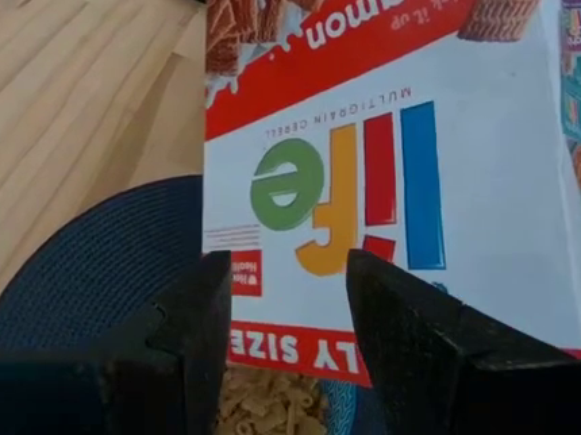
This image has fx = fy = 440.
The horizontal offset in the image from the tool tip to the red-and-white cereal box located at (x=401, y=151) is 5.2 centimetres right.
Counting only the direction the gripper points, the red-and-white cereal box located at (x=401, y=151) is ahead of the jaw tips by 8.7 centimetres.
